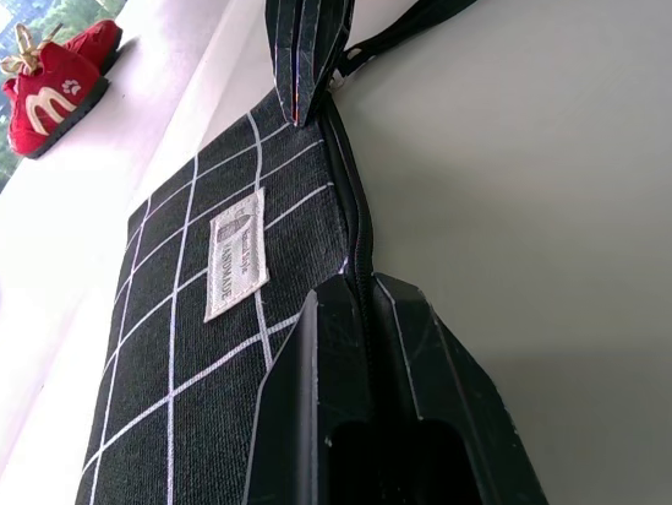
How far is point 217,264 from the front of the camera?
0.496 ft

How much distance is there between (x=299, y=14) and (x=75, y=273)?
0.716 feet

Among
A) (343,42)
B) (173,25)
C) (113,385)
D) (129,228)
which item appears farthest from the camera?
(173,25)

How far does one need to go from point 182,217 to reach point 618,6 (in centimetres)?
15.8

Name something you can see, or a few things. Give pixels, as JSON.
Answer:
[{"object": "black pull cord", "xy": [416, 17]}]

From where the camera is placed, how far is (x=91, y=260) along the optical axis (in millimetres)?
292

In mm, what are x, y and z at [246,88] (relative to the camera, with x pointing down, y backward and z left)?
(-93, -276, 51)

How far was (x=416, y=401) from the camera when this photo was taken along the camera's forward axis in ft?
0.202

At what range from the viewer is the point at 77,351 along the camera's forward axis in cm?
23.5

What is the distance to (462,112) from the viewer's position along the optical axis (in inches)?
5.94

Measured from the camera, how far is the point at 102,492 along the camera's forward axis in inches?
4.86

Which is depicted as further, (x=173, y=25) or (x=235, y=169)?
(x=173, y=25)

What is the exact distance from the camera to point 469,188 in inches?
5.16

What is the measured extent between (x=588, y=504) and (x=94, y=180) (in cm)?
41.6

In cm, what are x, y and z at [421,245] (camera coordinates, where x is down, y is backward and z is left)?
(-0.2, -12.8, -2.2)

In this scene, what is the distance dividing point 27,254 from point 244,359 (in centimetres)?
37.6

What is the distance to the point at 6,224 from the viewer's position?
53.6 cm

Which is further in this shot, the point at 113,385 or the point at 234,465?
the point at 113,385
